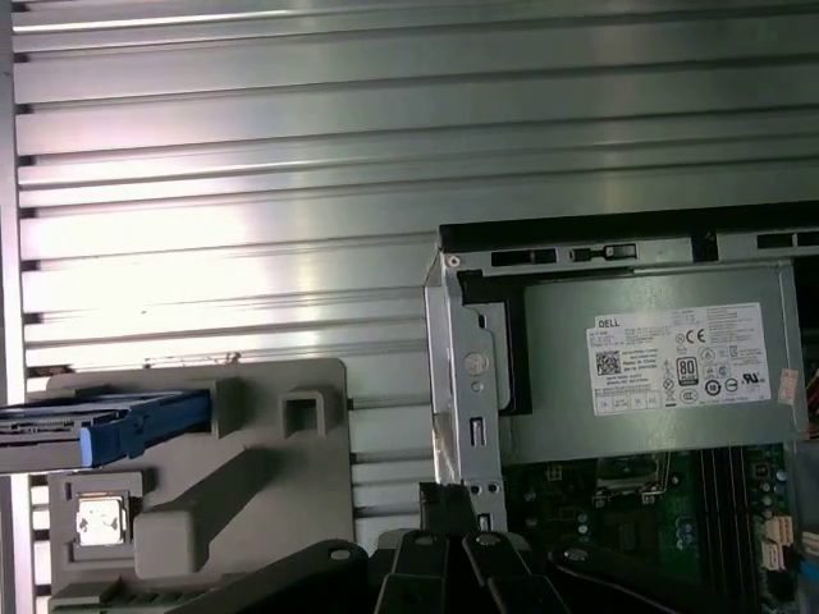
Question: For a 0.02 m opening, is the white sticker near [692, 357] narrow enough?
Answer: No

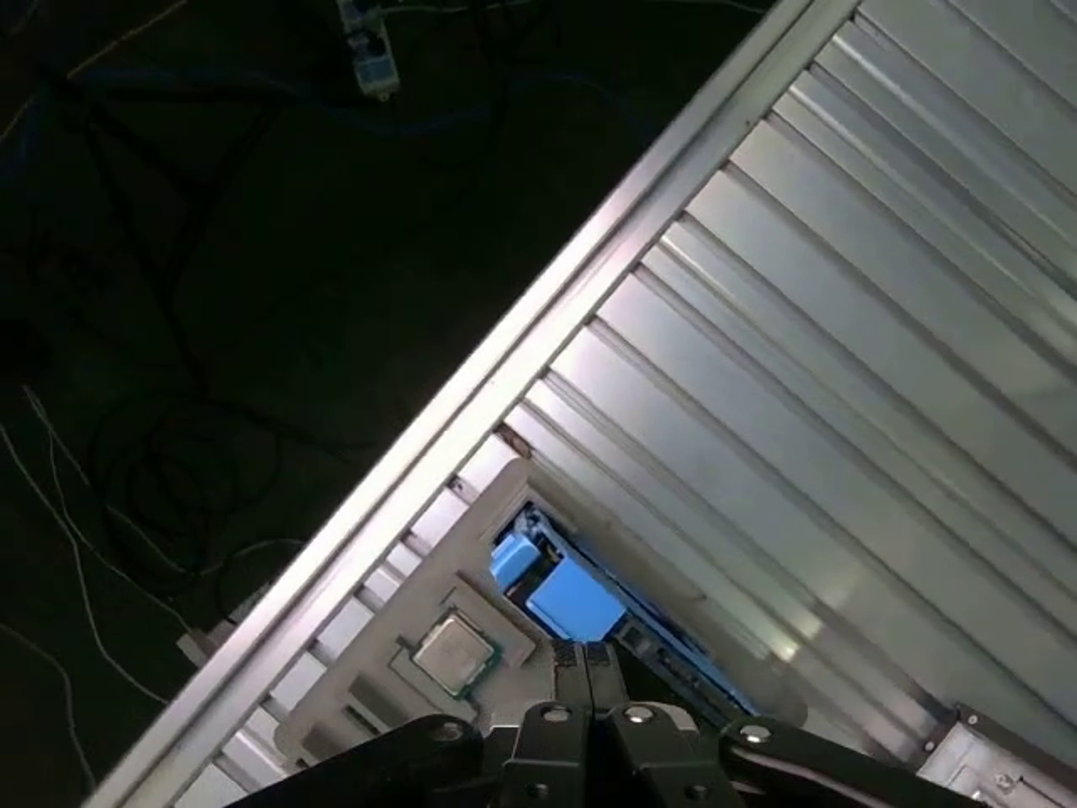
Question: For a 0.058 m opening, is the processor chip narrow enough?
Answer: Yes

